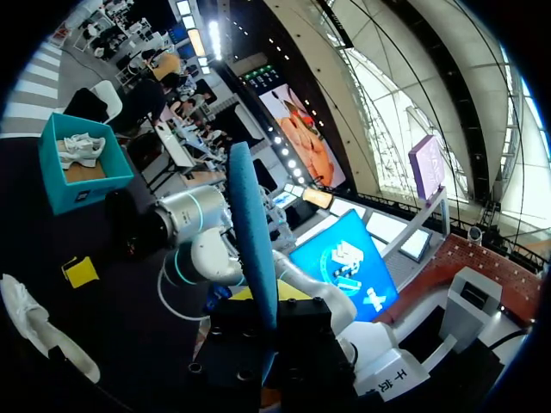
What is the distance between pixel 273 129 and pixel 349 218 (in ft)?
19.885

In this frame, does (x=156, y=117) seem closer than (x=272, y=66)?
Yes

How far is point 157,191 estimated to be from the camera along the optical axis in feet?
7.470

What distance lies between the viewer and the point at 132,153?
2.057 m

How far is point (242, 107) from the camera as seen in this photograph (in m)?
6.171

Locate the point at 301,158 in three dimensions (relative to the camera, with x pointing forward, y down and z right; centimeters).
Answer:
(643.0, -190.9, 102.6)

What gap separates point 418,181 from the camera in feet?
5.057

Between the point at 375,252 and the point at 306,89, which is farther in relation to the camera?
the point at 306,89

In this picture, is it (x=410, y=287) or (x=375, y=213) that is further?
(x=375, y=213)

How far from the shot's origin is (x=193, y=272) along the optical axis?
33.8 cm

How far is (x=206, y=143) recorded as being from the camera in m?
4.275

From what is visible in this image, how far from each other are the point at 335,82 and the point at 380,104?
1.688 m

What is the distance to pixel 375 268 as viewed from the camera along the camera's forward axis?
133.3 cm

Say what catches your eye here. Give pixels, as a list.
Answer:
- insole (254,233)

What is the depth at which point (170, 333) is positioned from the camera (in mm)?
447

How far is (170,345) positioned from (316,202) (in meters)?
5.727

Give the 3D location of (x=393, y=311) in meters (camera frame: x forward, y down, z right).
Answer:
(1.660, 1.272, 1.512)

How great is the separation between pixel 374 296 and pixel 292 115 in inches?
256.94
